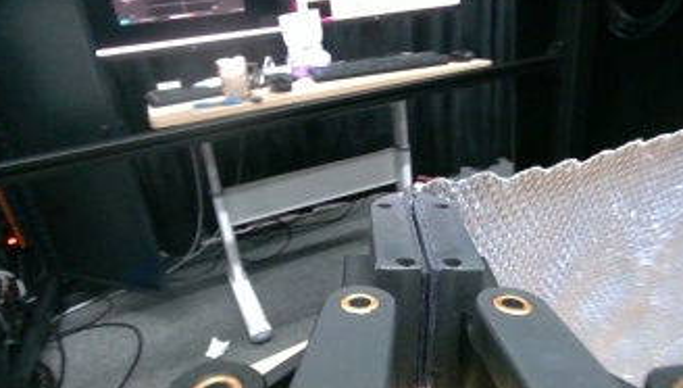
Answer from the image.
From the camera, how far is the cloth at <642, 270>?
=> 16 centimetres.
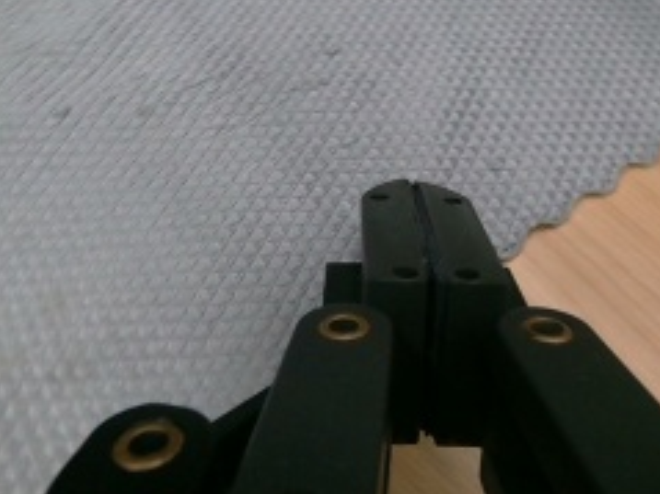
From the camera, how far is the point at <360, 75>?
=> 15 centimetres.
